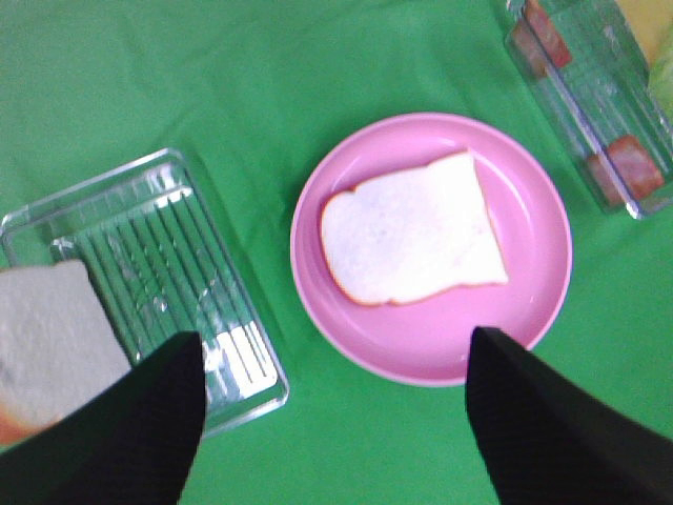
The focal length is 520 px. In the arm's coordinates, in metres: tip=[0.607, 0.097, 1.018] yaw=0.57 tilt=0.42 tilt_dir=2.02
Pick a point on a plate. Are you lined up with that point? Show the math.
Plate: at (414, 344)
Where the gripper would land: (307, 292)
Gap right in the image ≈ 0.084 m
Gap up in the image ≈ -0.040 m
Image right, in the arm's axes = (cos(yaw), sin(yaw)) = (cos(0.57), sin(0.57)) = (0.842, 0.540)
Image up, in the arm's axes = (-sin(yaw), cos(yaw)) = (-0.540, 0.842)
Move = gap right × image right + gap up × image up = 0.084 × (0.842, 0.540) + (-0.040) × (-0.540, 0.842) = (0.092, 0.012) m
Target = tip + move = (0.607, 0.097) + (0.092, 0.012) = (0.699, 0.109) m
Length of the move = √(0.092² + 0.012²) = 0.093 m
Lined up (within 0.02 m)? 0.093 ≥ 0.02, so no
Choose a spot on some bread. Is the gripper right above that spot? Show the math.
Bread: at (410, 236)
Where the gripper would land: (307, 292)
Gap right in the image ≈ 0.077 m
Gap up in the image ≈ 0.043 m
Image right, in the arm's axes = (cos(yaw), sin(yaw)) = (cos(0.57), sin(0.57)) = (0.842, 0.540)
Image up, in the arm's axes = (-sin(yaw), cos(yaw)) = (-0.540, 0.842)
Move = gap right × image right + gap up × image up = 0.077 × (0.842, 0.540) + 0.043 × (-0.540, 0.842) = (0.042, 0.078) m
Target = tip + move = (0.607, 0.097) + (0.042, 0.078) = (0.649, 0.175) m
Length of the move = √(0.042² + 0.078²) = 0.089 m
Lined up (within 0.02 m)? 0.089 ≥ 0.02, so no
